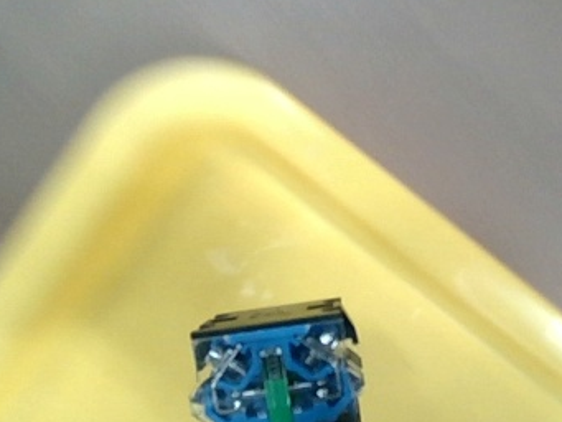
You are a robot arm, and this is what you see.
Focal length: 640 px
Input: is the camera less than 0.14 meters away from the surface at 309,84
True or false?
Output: False
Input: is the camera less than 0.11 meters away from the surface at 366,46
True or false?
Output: False
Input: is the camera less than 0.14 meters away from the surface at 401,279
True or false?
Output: False
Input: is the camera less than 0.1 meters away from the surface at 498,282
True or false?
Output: False
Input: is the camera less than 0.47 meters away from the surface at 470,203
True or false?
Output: True
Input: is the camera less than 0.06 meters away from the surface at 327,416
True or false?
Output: False
